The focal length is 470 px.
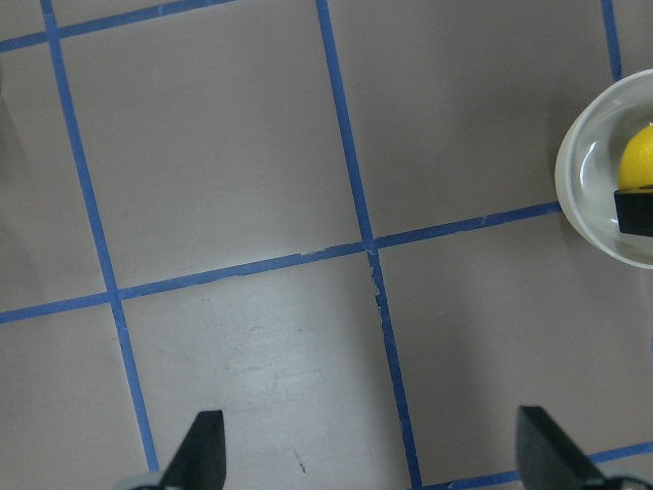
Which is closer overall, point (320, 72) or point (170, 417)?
point (320, 72)

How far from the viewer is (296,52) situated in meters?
0.419

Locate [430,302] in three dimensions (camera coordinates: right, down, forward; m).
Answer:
(0.095, 0.053, 0.434)

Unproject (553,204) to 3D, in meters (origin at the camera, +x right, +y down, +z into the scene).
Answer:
(0.204, -0.036, 0.424)

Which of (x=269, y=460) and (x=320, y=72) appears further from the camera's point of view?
(x=269, y=460)

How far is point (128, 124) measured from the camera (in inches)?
16.83

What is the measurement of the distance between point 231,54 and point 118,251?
20.4 centimetres

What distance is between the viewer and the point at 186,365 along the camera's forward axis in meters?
0.444

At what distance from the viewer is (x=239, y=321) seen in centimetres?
43.9

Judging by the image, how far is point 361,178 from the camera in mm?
427

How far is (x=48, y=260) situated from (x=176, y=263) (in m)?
0.118

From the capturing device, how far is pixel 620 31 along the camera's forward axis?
0.412 m

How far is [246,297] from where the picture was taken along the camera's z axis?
437 mm

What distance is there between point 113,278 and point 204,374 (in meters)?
0.122

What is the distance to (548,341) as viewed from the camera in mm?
434

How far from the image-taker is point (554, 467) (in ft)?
0.389

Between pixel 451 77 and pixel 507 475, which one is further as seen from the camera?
pixel 507 475

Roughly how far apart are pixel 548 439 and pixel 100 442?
0.448 metres

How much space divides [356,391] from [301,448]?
7.6 centimetres

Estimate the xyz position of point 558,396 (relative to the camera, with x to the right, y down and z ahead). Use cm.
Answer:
(21.5, 14.0, 43.8)

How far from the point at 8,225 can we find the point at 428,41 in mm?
414
